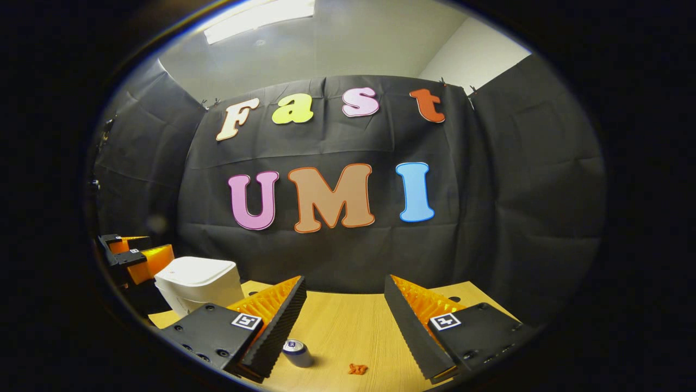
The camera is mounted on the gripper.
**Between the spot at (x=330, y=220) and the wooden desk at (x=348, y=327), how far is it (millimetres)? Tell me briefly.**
roughly 461 mm

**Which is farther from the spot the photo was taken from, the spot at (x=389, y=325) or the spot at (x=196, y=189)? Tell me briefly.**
The spot at (x=196, y=189) sits farther back.

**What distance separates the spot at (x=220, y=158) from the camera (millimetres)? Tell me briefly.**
I'd estimate 732 mm.

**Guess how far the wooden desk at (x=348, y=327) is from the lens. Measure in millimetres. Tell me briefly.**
444 mm or so.

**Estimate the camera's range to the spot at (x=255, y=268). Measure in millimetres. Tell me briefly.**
748 mm from the camera.

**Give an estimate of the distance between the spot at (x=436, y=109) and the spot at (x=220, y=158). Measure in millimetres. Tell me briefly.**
Best guess: 1184 mm.

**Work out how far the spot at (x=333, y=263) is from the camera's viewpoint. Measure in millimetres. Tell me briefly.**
Close to 721 mm.

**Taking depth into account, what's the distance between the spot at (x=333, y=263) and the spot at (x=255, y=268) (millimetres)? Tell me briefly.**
About 380 mm, straight-line.

